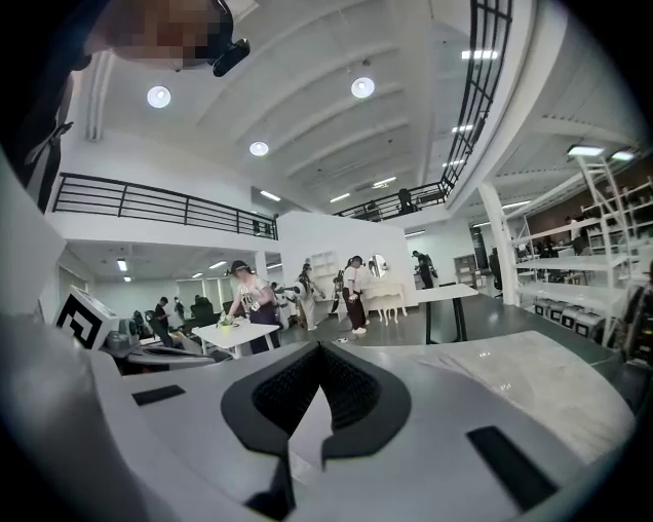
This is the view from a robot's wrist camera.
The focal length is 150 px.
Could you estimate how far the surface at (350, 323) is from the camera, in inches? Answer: 134.3 inches.
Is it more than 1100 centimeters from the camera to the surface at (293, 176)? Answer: no
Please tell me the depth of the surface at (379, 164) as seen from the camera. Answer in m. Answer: 6.513 meters.
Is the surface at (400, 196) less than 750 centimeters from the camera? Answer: yes
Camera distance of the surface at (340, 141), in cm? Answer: I'd estimate 507.1 centimeters.
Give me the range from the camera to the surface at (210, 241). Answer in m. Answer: Estimated at 3.118 meters.
